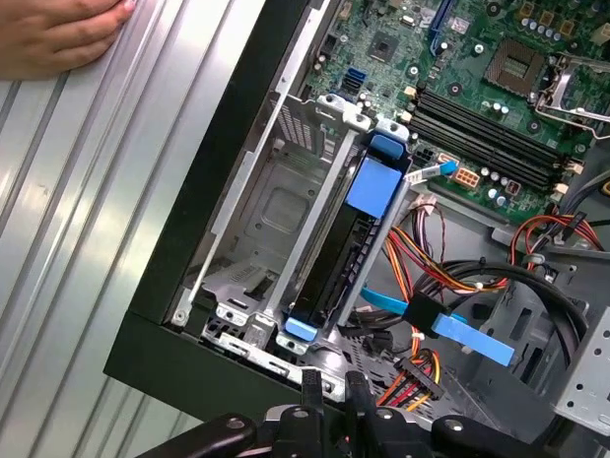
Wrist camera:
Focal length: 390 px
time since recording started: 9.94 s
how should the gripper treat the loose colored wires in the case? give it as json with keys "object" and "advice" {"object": "colored wires", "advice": "move them aside gently and don't snag or yank them"}
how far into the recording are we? 9.94 s in
How far does the point located at (x=265, y=205) lie from the point of view of this shot? Round it. Answer in a sentence. The distance between the lens and the point located at (x=265, y=205) is 14 inches.
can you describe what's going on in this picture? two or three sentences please an open computer case is lying on a ridged, silvery metal surface, with a green circuit board, metal brackets and bundles of colored wires showing inside. the black tips of a gripper poke in from the bottom edge. part of a person's hand is resting at the top left.
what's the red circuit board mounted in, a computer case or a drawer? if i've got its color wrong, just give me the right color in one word green
